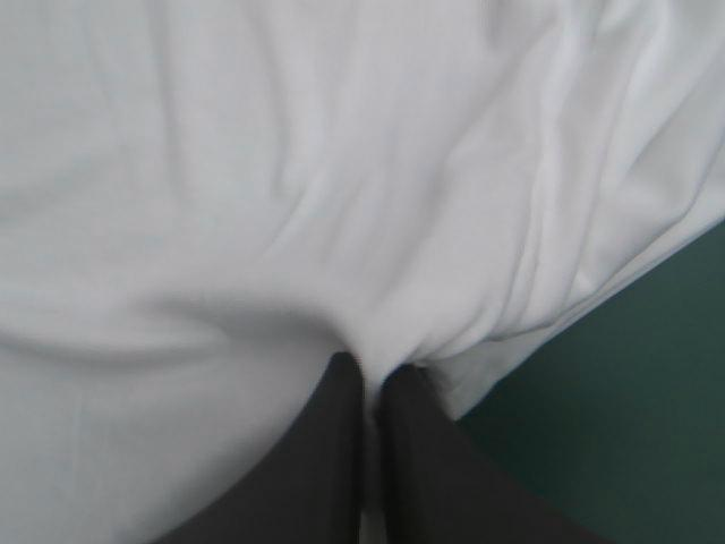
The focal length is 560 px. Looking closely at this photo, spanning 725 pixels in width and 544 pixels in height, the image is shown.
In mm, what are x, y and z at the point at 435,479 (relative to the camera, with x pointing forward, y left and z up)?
(73, -10, -30)

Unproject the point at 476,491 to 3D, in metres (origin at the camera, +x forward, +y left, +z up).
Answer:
(0.070, -0.014, -0.030)

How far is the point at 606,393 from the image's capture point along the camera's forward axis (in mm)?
193

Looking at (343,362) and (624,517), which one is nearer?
(343,362)

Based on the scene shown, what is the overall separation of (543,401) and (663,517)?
0.051 meters

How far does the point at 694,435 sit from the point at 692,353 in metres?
0.027

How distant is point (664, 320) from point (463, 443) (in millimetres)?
141

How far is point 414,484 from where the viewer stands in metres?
0.072

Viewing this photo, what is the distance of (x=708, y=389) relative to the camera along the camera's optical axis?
0.188m

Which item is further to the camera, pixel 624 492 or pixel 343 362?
pixel 624 492

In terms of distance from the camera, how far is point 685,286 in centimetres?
19.3

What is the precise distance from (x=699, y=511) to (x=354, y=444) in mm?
156

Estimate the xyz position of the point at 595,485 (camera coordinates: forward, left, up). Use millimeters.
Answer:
(190, -79, -81)

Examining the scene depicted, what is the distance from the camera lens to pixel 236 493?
7.0cm

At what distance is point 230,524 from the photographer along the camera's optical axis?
6.2cm

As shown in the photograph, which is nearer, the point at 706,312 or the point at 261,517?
the point at 261,517

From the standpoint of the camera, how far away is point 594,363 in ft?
0.639

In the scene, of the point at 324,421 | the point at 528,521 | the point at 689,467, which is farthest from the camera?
the point at 689,467

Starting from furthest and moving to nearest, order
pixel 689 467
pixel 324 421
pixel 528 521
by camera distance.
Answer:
pixel 689 467
pixel 324 421
pixel 528 521

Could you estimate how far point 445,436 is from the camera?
0.278 ft

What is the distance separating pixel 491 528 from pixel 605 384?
15.1 cm

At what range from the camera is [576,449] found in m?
0.193
